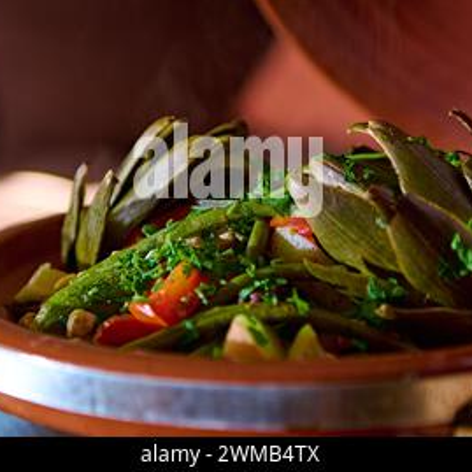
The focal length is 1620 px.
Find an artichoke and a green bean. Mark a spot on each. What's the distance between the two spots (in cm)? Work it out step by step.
Artichoke: at (429, 223), depth ~ 53.5 cm
Green bean: at (269, 314), depth ~ 52.7 cm
Gap across the image ~ 6.0 cm
Depth gap = 53.5 - 52.7 = 0.8 cm
Distance = sqrt(gap across the image**2 + depth gap**2) = sqrt(6.0**2 + 0.8**2) = 6.1 cm
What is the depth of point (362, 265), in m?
0.54
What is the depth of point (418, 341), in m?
0.53
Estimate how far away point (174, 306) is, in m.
0.55
